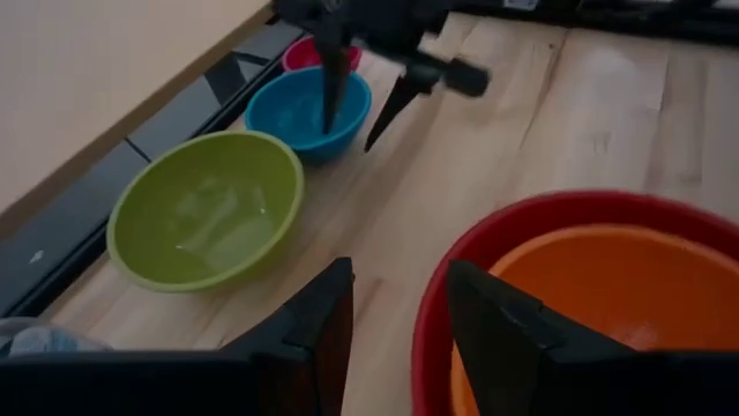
distance from camera to point (386, 343)? Answer in a sentence. The z-distance from the camera to point (386, 343) is 33.1 cm.
How far away from the viewer does point (154, 243) sit? Answer in a sentence. Measured from the camera, point (154, 243) is 36.5 cm away.
Is point (125, 218) farther from the camera than point (539, 363)? True or false? true
camera to point (516, 381) distance pls
Answer in a sentence. From the lens, point (516, 381) is about 6.7 cm away.
What's the z-distance of point (702, 193) from the camera? Answer in a sentence. In this image, the depth of point (702, 193) is roughly 38.0 cm.
What is the Euclidean distance between point (702, 193) and point (386, 343)? Answer in a sentence. The distance separating point (702, 193) and point (386, 343) is roughly 35.7 cm.
what is distance of point (344, 180) to the camera
Answer in a sentence. The range from the camera to point (344, 180) is 45.1 cm.
